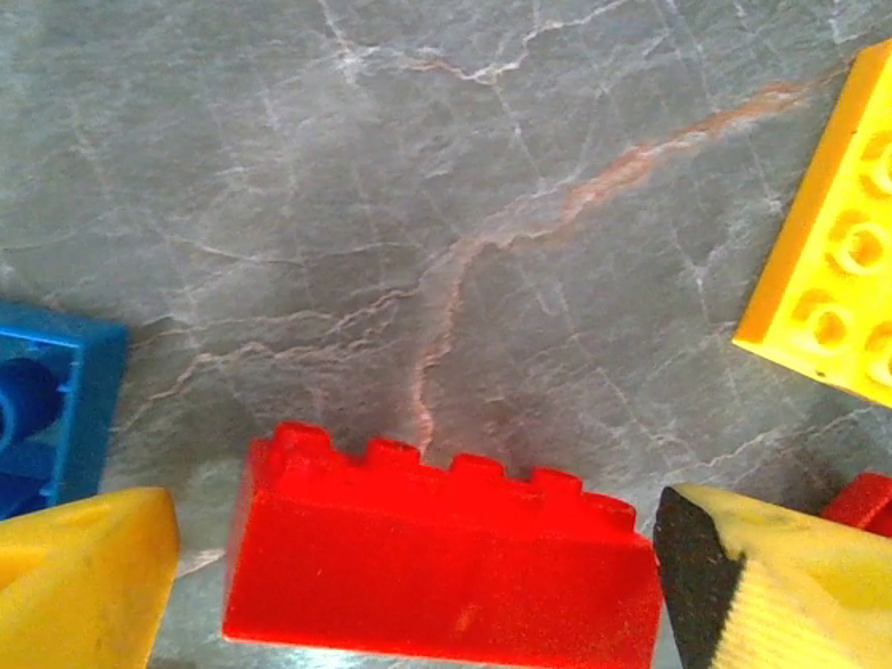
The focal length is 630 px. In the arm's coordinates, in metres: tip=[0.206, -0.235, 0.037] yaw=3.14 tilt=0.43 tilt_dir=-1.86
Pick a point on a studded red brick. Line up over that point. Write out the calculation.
Studded red brick: at (438, 564)
Spot straight below the gripper: (406, 520)
Offset right in the picture ≈ 0.003 m
Offset up in the picture ≈ -0.004 m
Picture right, in the arm's axes = (cos(yaw), sin(yaw)) = (cos(3.14), sin(3.14)) = (-1.000, 0.002)
Picture up, in the arm's axes = (-sin(yaw), cos(yaw)) = (-0.002, -1.000)
Move = offset right × picture right + offset up × picture up = 0.003 × (-1.000, 0.002) + (-0.004) × (-0.002, -1.000) = (-0.003, 0.004) m
Goal = tip + move = (0.206, -0.235) + (-0.003, 0.004) = (0.203, -0.231) m
Distance to move = √((-0.003)² + 0.004²) = 0.005 m
Lined up before the move (within 0.02 m)? 0.005 < 0.02, so yes
